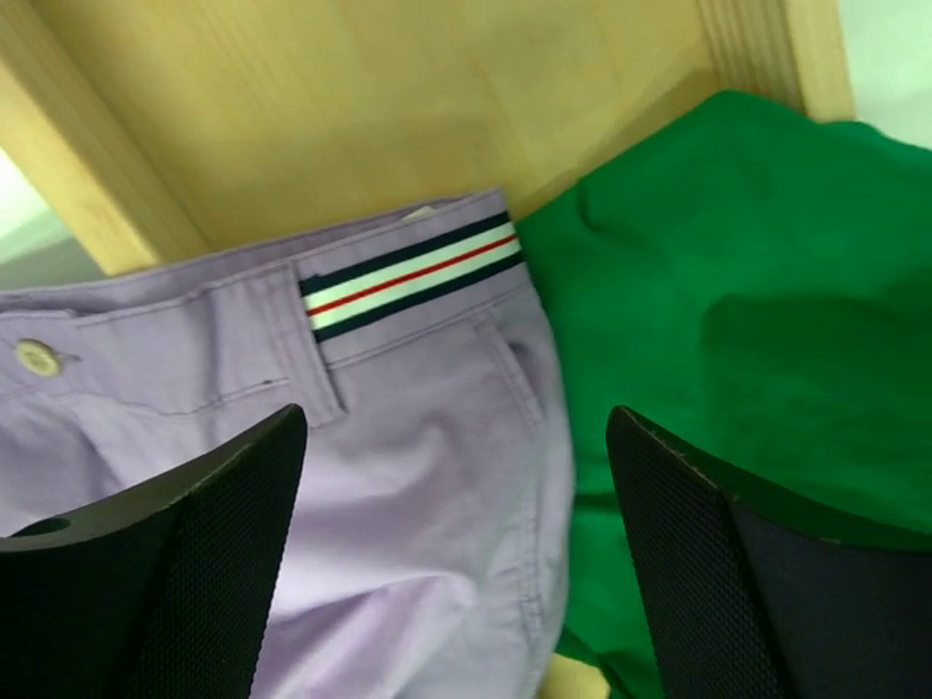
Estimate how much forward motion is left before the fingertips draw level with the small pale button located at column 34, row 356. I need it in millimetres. 45 mm
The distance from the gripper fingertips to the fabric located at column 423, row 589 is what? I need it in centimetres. 7.7 cm
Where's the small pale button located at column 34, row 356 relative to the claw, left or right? Left
